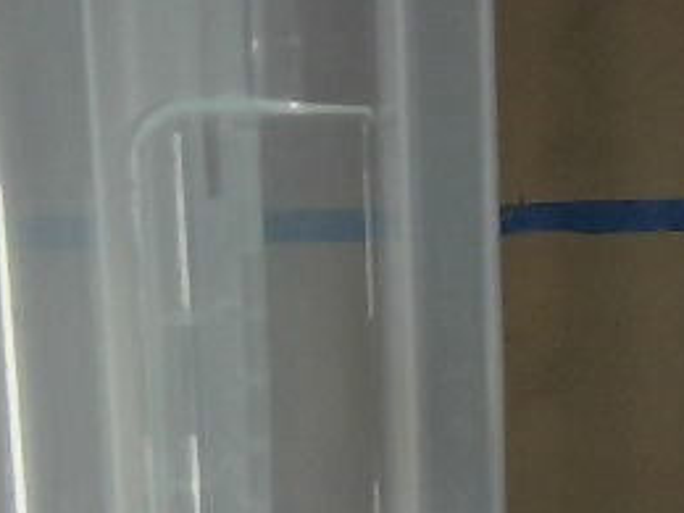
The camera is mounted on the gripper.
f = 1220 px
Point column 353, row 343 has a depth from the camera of 15 inches.
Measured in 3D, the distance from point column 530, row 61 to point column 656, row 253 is 3 inches.
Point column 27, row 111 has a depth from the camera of 14 inches.
